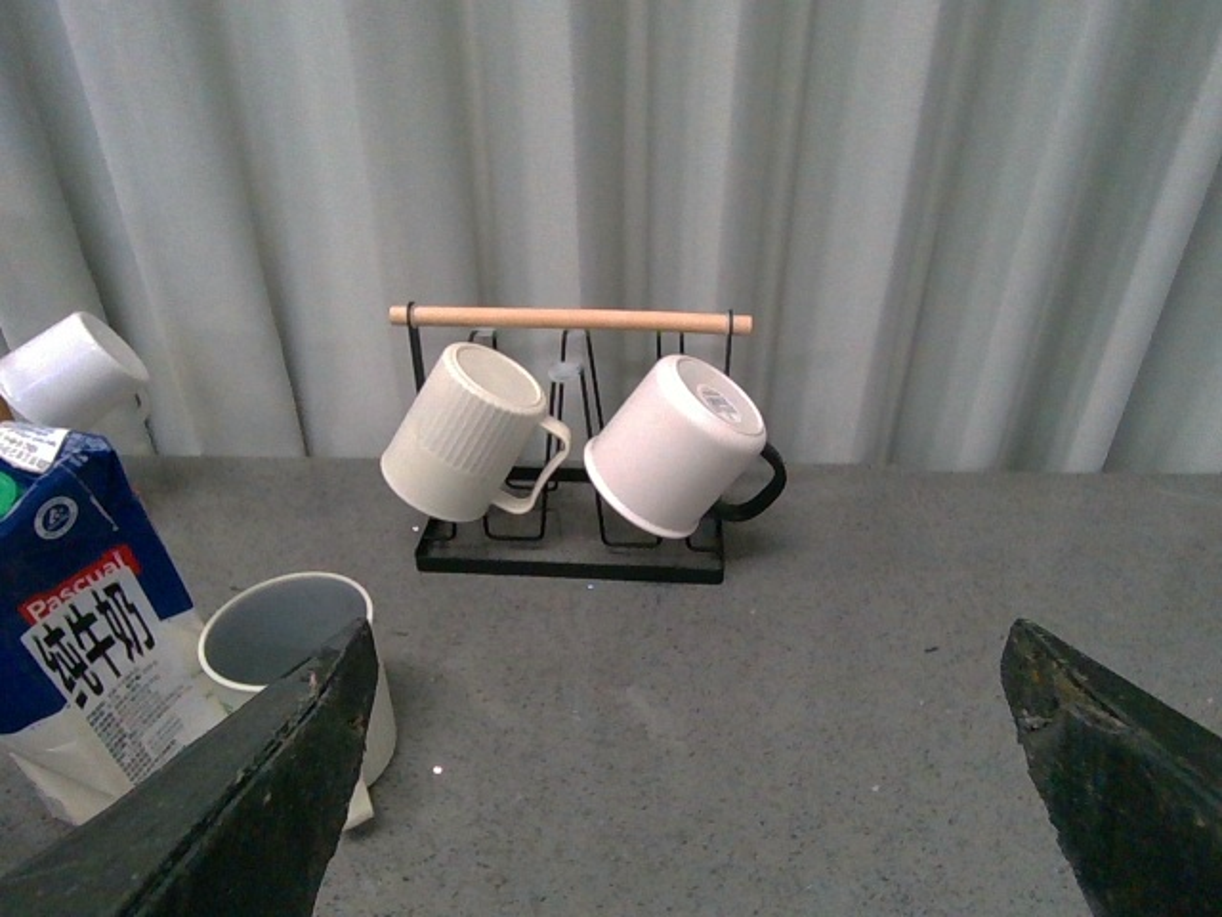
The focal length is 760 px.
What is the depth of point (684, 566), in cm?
55.6
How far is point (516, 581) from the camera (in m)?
0.553
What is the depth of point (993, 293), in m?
0.631
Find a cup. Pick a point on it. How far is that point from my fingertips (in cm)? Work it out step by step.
Where the fingertips would meet: at (671, 638), depth ≈ 10.0 cm
Cup: at (468, 425), depth ≈ 47.6 cm
Ahead = object depth − fingertip depth = 47.6 − 10.0 = 37.6 cm
Right of the fingertips ≈ -9.7 cm
Down from the fingertips ≈ -4.9 cm
Straight-line distance = √(ahead² + right² + down²) = √(37.6² + (-9.7)² + (-4.9)²) = 39.1 cm
